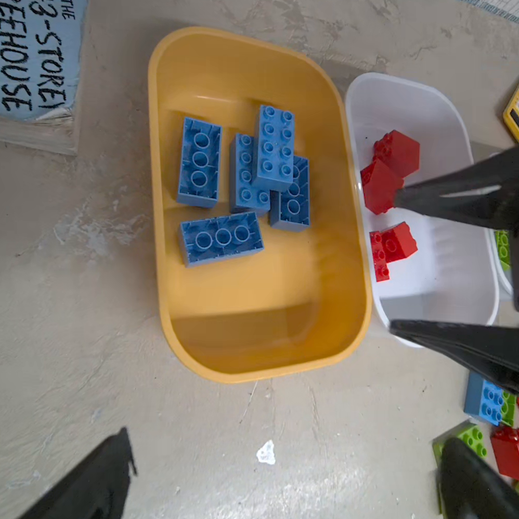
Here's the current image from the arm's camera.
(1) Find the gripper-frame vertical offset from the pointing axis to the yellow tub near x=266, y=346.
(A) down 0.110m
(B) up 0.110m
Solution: (A)
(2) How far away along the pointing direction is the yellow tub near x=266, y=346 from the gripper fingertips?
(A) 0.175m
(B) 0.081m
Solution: (A)
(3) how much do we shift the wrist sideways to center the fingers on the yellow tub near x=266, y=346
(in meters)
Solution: Left 0.014m
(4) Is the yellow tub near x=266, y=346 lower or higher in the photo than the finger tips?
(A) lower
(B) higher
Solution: (B)
